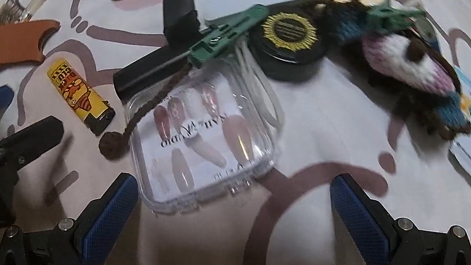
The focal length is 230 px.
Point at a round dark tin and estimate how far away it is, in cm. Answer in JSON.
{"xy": [288, 47], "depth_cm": 11.9}
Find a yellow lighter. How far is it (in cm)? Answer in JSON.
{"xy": [88, 106], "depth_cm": 12.6}
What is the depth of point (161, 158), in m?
0.121
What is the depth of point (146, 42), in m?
0.151
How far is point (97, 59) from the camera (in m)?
0.146
